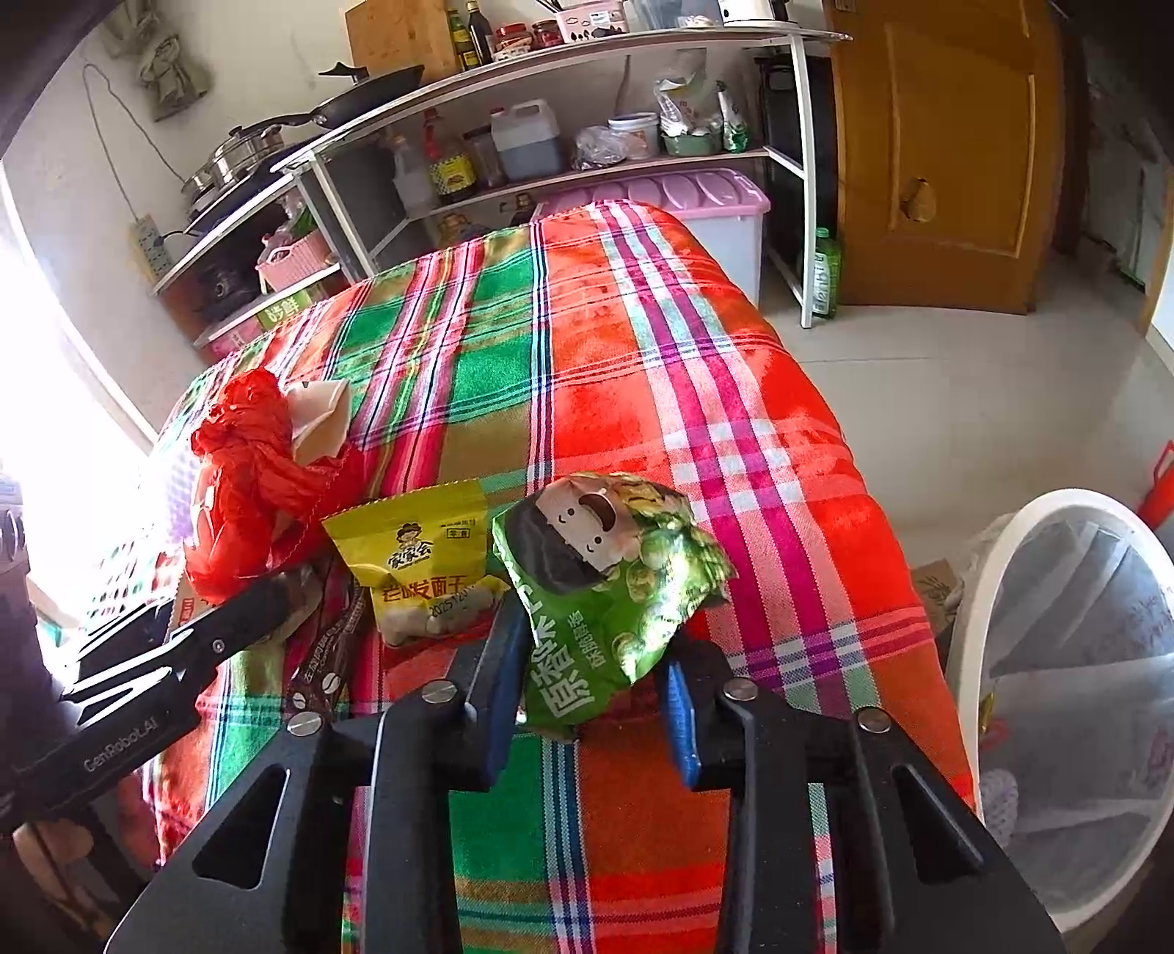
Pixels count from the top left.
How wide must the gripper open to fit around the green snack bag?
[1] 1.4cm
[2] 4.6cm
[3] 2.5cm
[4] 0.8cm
[2]
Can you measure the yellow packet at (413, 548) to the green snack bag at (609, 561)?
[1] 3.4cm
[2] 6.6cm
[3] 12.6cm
[2]
